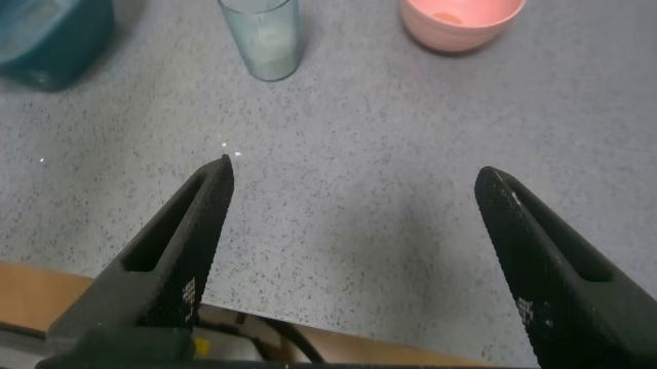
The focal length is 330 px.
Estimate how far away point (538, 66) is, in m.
0.424
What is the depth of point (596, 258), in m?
0.076
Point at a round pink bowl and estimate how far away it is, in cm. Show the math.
Position in the image: (453, 25)
Endpoints: (406, 26), (506, 26)
Apparent size = 506 − 406 = 100 px
Real size ≈ 11.1 cm
Depth = focal length × real size / apparent size = 330 × 11.1 / 100 = 36.6 cm
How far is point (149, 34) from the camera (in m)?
0.456
